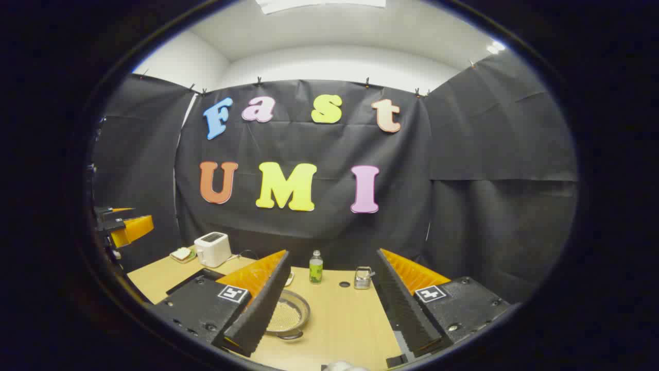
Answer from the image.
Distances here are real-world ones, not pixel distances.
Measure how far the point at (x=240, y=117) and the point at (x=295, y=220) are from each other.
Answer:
876 millimetres
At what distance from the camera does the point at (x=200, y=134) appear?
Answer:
880 millimetres
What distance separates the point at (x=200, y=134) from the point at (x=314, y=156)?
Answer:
917 millimetres
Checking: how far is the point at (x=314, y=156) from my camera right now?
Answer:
974 millimetres
